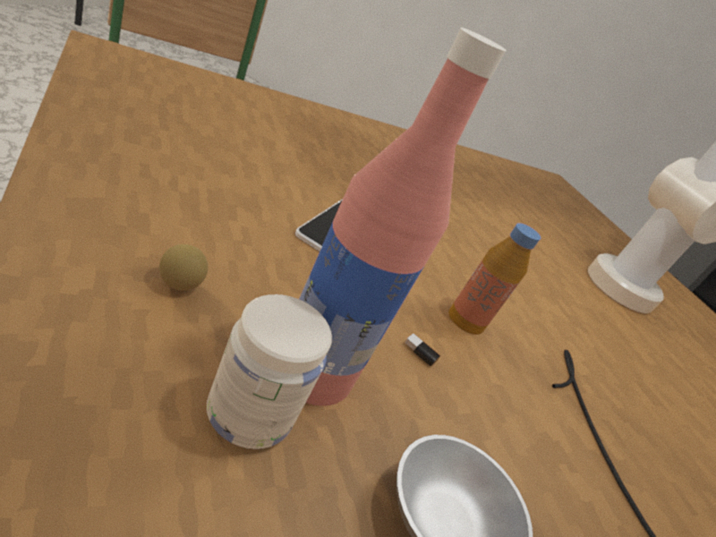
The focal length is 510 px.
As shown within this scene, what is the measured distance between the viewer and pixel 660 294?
33.81 inches

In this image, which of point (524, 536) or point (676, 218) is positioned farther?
point (676, 218)

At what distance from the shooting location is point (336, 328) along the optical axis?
380 millimetres

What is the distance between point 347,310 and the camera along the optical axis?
14.54 inches

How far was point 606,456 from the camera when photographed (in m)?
0.52

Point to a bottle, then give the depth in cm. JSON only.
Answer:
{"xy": [494, 280], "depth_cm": 56.4}

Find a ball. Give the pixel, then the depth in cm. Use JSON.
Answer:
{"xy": [183, 267], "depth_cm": 44.6}

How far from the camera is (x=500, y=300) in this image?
0.58 metres

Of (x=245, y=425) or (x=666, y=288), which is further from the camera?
(x=666, y=288)

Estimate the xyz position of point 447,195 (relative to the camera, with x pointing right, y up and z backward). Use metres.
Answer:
(0.060, 0.049, -0.338)

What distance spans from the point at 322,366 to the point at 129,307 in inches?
7.56

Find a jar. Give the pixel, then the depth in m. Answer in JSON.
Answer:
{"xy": [268, 370], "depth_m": 0.326}

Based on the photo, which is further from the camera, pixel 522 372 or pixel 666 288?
pixel 666 288

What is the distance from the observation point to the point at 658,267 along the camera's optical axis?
82.6cm

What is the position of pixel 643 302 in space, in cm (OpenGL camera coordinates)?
(47.0, -5.5, -83.4)

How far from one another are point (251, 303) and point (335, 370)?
99mm

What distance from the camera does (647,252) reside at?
0.82 metres

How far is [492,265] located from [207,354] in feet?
1.04

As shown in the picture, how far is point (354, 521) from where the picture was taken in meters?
0.36

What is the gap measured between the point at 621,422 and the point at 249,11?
4.928ft
